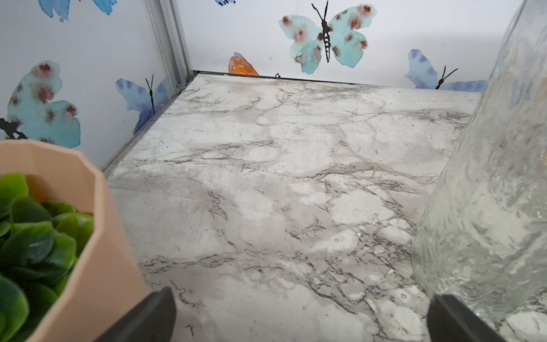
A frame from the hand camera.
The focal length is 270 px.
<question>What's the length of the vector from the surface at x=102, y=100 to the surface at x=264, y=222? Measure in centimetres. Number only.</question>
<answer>31.1</answer>
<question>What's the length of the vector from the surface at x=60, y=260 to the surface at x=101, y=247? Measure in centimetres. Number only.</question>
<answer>3.8</answer>
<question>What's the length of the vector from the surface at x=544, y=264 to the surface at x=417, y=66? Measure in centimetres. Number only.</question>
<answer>36.9</answer>
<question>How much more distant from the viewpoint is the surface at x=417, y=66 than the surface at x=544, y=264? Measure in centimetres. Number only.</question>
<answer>29.0</answer>
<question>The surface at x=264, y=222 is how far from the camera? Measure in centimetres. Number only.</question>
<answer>25.9</answer>
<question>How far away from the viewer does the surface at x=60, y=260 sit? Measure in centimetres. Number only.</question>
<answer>12.8</answer>
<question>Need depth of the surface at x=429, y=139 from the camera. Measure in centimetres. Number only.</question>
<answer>33.0</answer>
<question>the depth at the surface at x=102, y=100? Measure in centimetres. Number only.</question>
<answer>41.1</answer>
